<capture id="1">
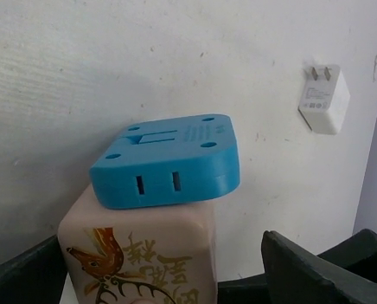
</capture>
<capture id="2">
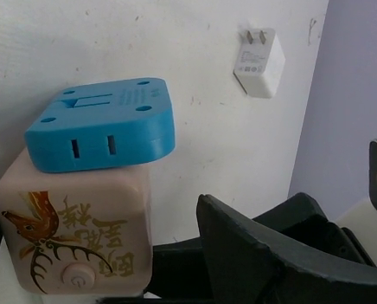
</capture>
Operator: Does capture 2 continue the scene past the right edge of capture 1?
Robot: Yes
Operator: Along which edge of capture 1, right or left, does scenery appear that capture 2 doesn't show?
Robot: Left
